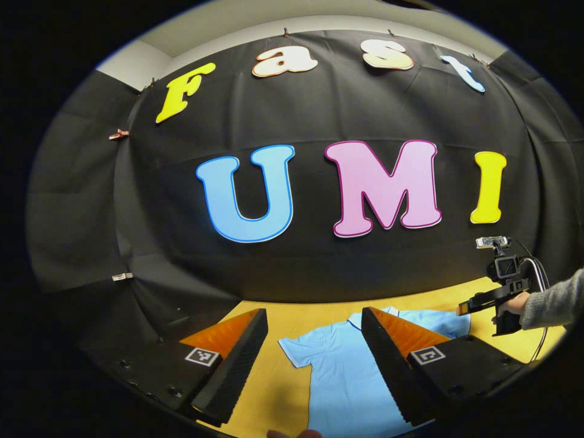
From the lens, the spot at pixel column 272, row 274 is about 638 millimetres away.
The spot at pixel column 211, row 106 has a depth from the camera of 538 millimetres.
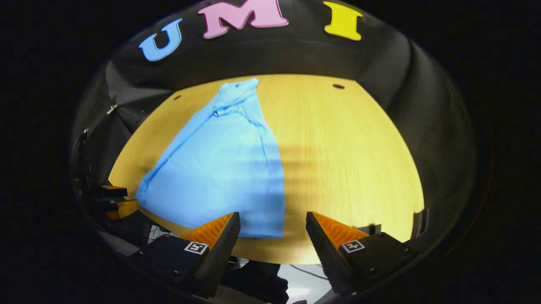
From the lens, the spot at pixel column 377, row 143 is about 258 millimetres away.
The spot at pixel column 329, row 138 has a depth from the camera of 281 millimetres.
